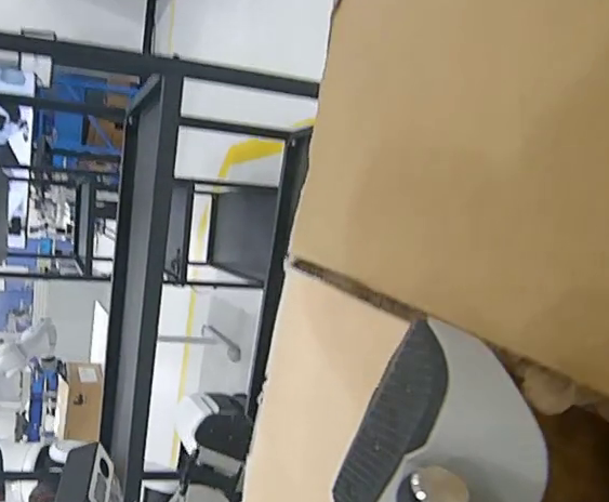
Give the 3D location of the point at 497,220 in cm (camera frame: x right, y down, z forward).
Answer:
(4.7, -0.6, 14.8)

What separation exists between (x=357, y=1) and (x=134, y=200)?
69.6cm

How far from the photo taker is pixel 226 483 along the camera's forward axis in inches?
16.51

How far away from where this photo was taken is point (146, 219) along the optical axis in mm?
712

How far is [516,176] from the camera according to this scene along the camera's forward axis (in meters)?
0.143

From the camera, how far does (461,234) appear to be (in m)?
0.159

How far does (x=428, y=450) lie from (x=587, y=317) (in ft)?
0.197

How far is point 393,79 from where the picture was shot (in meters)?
0.195

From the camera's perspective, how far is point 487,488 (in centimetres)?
8.3

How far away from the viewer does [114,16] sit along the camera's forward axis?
10.914 feet

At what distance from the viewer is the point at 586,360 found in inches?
4.85

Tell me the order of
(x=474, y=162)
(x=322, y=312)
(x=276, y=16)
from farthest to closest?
(x=276, y=16) → (x=322, y=312) → (x=474, y=162)

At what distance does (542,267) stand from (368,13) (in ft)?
0.410

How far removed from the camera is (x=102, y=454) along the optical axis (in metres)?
0.390

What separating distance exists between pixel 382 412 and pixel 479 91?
0.098m

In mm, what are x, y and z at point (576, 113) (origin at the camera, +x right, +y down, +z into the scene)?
(56, -28, 130)

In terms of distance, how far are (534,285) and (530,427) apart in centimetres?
5.4

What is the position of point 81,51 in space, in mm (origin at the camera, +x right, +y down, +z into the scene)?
(-262, -237, 596)

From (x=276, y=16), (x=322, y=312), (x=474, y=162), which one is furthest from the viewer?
(x=276, y=16)

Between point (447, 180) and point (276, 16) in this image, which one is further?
point (276, 16)

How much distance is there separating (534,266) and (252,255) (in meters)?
1.596

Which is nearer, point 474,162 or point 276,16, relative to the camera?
point 474,162
